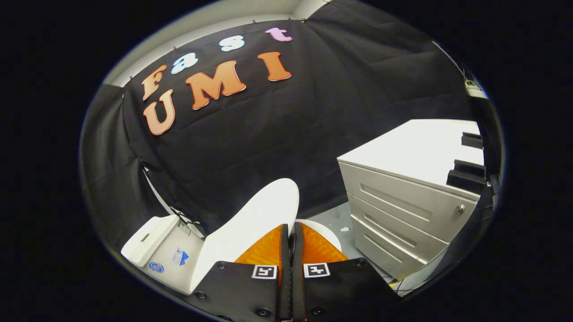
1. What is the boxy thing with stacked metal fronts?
A drawer cabinet
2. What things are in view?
In view are a black curtain, colourful letters, a drawer cabinet, a white curved surface, a white box-like object and a gripper with orange fingers.
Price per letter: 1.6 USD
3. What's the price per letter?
Each letter costs 1.6 USD.
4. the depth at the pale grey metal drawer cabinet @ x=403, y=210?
About 0.206m from the camera.
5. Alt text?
A fisheye view over a gripper shows colourful letters on a black curtain above white furniture.
